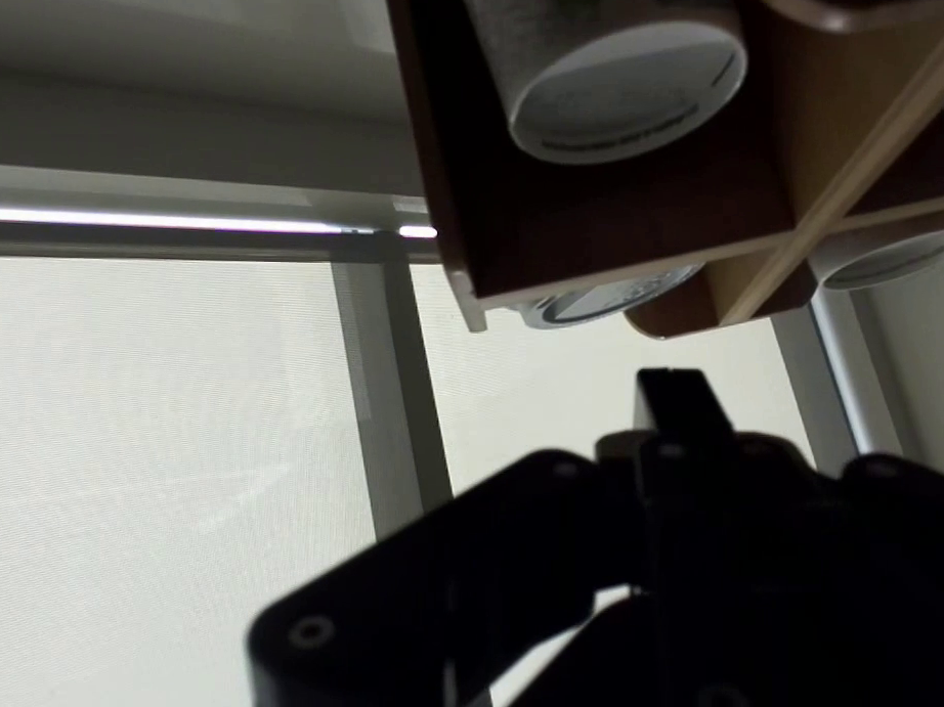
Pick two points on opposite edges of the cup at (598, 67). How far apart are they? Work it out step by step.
Actual size ≈ 6.5 cm
Edge pixels: (488, 67), (745, 67)
Size in pixels = 745 - 488 = 257 px
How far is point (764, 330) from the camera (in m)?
1.306
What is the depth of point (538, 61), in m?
0.169
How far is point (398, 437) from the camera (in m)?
0.932
